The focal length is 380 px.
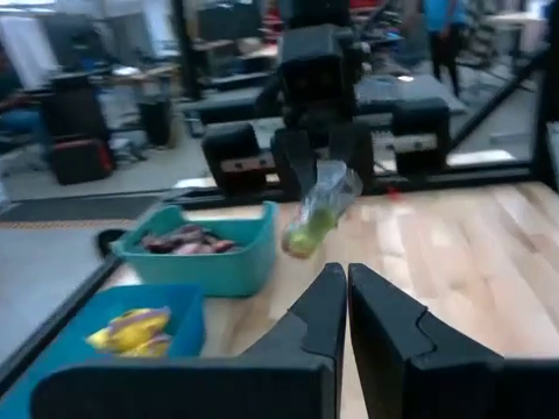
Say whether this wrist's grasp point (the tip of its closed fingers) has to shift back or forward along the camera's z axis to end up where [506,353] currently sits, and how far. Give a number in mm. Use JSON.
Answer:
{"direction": "forward", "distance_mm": 239}

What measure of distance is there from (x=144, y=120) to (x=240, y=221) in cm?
426.6

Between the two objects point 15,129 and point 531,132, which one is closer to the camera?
point 531,132

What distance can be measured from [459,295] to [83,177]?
420.8cm

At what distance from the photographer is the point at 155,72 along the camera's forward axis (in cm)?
466.4

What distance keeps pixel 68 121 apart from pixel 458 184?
4222mm

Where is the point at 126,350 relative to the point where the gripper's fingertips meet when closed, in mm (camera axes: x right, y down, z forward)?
(-172, 122, 281)

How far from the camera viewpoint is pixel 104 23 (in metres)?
4.363

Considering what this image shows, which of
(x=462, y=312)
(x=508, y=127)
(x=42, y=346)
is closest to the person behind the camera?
(x=462, y=312)

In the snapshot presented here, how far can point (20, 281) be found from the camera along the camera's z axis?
95.69 inches

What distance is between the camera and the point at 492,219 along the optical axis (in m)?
0.563

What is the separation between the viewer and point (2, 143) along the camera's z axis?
4411 mm

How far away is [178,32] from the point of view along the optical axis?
101.3cm

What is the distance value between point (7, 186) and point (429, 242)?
4.879 metres

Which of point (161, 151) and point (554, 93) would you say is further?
point (161, 151)

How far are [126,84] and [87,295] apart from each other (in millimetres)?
4569

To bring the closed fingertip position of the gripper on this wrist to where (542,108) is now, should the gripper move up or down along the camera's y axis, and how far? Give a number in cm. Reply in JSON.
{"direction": "up", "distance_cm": 18.9}

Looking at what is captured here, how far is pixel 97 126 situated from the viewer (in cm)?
405.0

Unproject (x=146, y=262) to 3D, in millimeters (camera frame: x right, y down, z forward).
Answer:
(-167, 67, 492)

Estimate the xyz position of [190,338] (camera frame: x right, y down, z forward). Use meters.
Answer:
(-0.090, 0.131, 0.391)

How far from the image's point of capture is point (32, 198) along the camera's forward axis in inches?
150.73

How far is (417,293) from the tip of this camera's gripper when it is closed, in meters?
0.379

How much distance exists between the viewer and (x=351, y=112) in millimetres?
286

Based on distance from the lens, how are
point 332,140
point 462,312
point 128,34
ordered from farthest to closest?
point 128,34 → point 462,312 → point 332,140

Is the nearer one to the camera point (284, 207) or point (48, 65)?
point (284, 207)

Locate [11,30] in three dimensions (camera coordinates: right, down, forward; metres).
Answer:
(-2.575, -1.723, 3.859)

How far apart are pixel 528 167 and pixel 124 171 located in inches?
161.01
